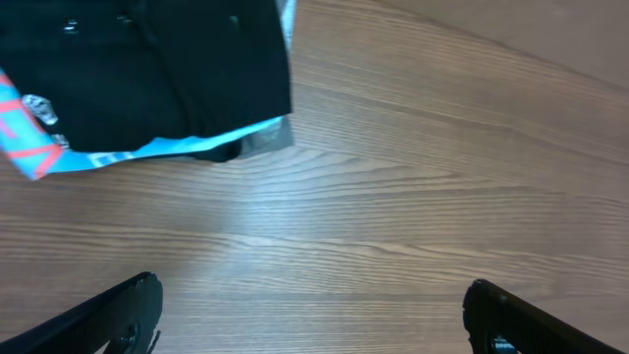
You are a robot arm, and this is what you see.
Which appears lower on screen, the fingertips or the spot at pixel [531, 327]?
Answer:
the spot at pixel [531, 327]
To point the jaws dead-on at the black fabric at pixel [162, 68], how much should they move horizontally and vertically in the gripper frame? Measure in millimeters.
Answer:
116 mm left / 41 mm up
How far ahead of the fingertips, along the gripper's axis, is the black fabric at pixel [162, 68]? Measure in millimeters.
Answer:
183 mm
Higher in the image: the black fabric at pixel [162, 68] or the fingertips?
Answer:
the black fabric at pixel [162, 68]
